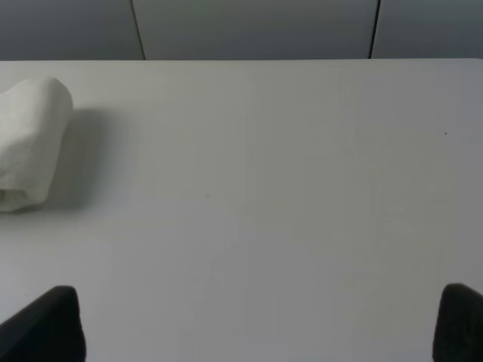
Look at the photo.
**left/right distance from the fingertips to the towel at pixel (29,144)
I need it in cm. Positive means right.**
-20.7

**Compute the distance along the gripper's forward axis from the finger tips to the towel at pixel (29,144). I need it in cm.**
35.3

